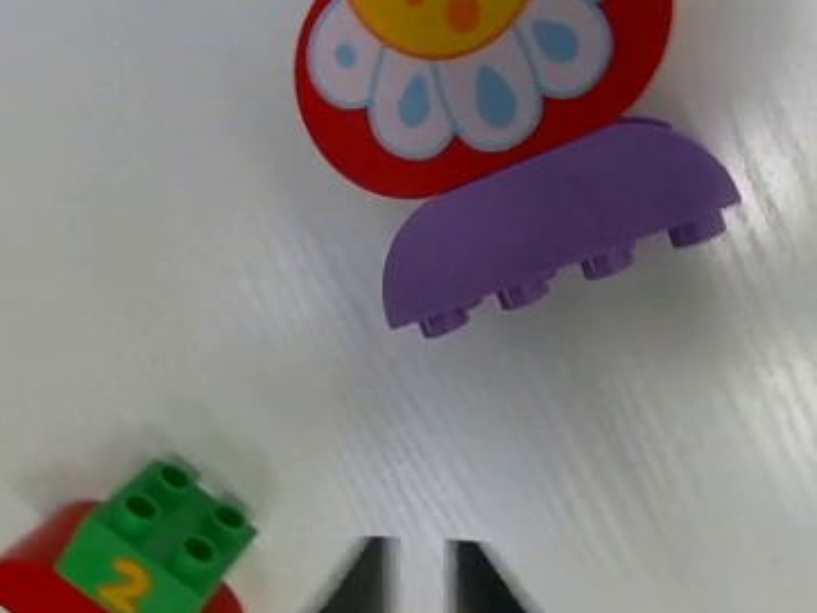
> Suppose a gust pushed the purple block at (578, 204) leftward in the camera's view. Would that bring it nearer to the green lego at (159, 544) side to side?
yes
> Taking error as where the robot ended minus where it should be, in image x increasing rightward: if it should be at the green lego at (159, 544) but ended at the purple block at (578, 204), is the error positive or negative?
positive
